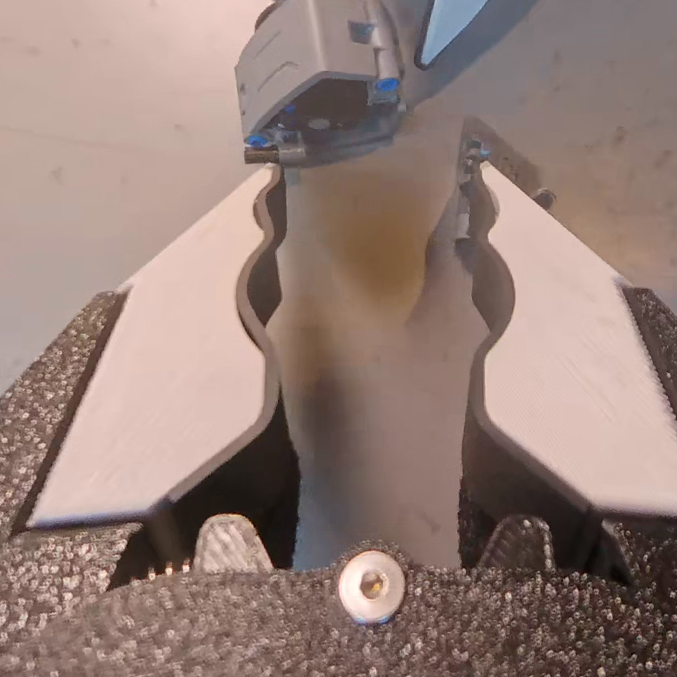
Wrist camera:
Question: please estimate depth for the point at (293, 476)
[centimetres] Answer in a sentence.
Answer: The depth is 15 cm.

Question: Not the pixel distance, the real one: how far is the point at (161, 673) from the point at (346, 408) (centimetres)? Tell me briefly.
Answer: About 10 cm, straight-line.

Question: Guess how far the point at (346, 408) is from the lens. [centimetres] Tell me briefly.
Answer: 15 cm from the camera.

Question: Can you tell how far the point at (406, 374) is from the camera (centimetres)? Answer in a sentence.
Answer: It's about 15 cm away.

